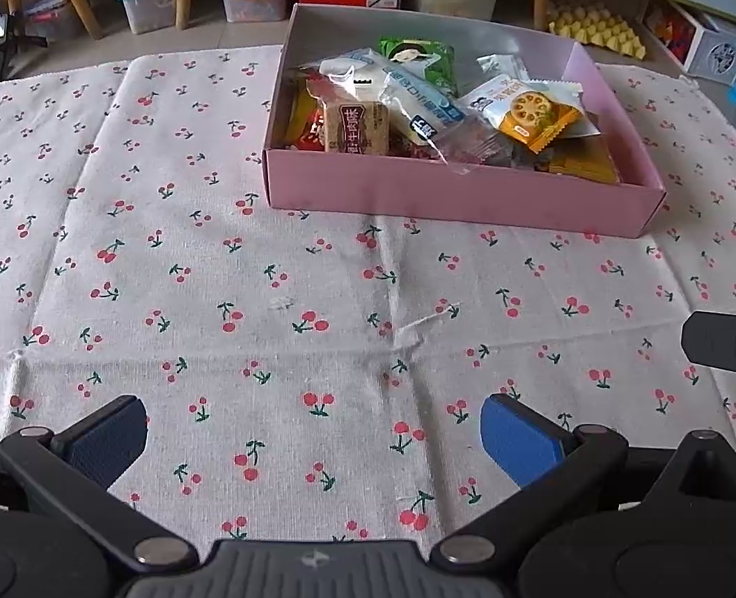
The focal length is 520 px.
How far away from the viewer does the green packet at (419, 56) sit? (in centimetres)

About 32.8 cm

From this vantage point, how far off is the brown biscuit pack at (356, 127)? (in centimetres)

About 26.7 cm

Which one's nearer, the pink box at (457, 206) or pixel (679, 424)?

Pixel (679, 424)

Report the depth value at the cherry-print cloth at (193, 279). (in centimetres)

About 26.6 cm

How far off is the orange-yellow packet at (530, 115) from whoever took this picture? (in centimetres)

About 27.5 cm

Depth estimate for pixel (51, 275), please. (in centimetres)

About 25.9 cm

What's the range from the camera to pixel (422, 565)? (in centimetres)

About 6.0 cm

